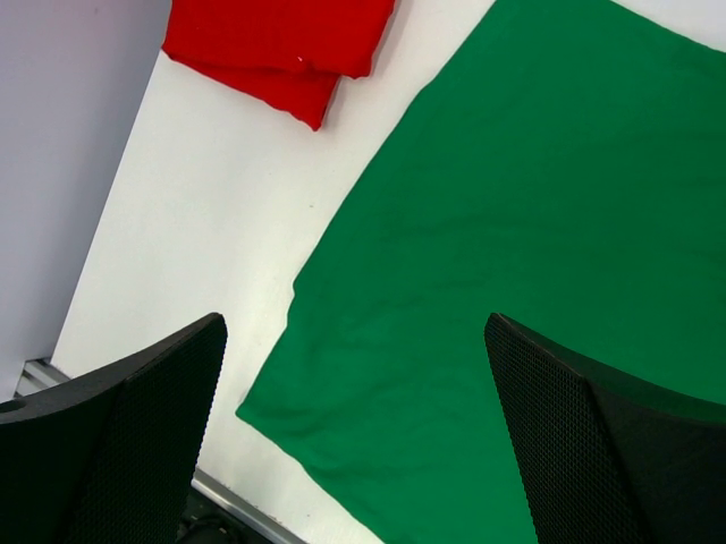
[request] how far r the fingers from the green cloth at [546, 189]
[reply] Approximately 10.4 inches.
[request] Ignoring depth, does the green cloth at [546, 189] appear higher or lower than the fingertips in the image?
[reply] Higher.
